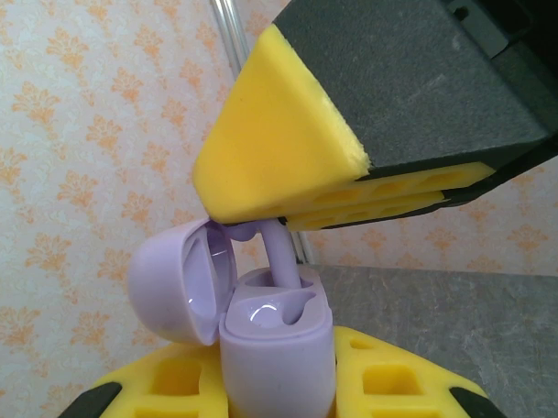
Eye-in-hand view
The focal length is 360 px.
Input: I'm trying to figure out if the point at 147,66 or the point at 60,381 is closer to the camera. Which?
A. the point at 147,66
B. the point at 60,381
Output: B
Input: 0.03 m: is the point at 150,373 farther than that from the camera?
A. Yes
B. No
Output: A
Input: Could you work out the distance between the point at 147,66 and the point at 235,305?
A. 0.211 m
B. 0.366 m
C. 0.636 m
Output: C
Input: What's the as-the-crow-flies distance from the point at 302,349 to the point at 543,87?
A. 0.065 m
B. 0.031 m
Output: A
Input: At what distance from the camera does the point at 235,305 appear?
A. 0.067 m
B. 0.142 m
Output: A
